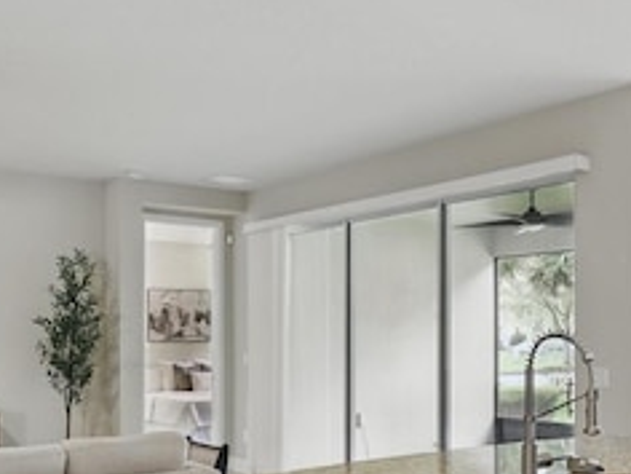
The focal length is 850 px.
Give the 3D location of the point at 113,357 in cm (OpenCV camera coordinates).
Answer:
(-167, 102, 705)

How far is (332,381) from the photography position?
268 inches

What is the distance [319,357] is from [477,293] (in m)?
1.72

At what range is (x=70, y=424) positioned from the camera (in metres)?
6.97

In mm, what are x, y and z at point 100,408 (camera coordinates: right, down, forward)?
(-1801, 1451, 7075)

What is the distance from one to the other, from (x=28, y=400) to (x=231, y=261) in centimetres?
219

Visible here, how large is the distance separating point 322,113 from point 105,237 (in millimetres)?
2863

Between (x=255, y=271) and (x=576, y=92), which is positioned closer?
(x=576, y=92)

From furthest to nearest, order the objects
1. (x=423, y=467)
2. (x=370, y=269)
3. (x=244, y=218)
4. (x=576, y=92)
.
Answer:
(x=244, y=218) > (x=370, y=269) > (x=576, y=92) > (x=423, y=467)

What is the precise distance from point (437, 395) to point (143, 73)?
2941 mm

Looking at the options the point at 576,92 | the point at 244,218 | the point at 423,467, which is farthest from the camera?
the point at 244,218

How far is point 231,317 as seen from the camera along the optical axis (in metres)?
7.90

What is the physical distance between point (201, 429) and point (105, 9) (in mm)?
5906

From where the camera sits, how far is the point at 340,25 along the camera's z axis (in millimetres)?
3787

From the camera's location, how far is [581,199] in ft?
15.8

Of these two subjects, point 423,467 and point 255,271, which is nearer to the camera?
point 423,467

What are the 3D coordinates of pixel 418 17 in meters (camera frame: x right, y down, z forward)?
(0.44, -0.90, 3.69)

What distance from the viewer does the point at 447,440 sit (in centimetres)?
576

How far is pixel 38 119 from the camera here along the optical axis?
17.6 ft

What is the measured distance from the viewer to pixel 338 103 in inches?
197

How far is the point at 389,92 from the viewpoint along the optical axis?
4780 mm

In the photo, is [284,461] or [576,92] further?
[284,461]

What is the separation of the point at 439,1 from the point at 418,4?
3.4 inches
